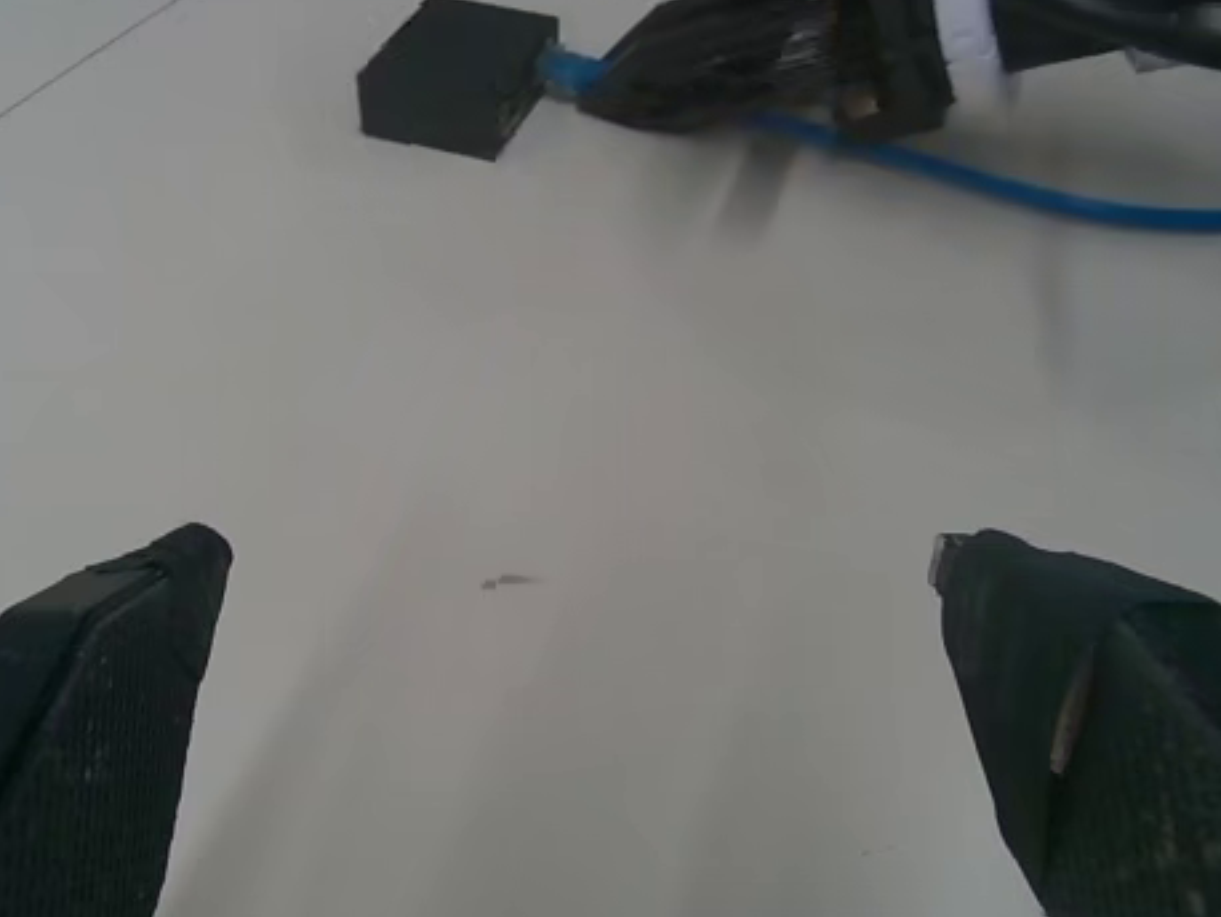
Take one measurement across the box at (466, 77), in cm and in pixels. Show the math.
Physical size: about 5.3 cm
Edge pixels: (369, 59), (544, 93)
Apparent size = sqrt((544 - 369)^2 + (93 - 59)^2) = 178 px
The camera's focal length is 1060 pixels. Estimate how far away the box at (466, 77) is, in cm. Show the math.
Depth = focal length * physical size / apparent size = 1060 * 5.3 / 178 = 31.6 cm
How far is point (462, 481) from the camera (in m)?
0.220
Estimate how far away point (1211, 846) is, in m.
0.063
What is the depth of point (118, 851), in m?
0.076
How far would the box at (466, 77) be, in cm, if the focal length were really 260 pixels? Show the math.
Depth = focal length * physical size / apparent size = 260 * 5.3 / 178 = 7.7 cm
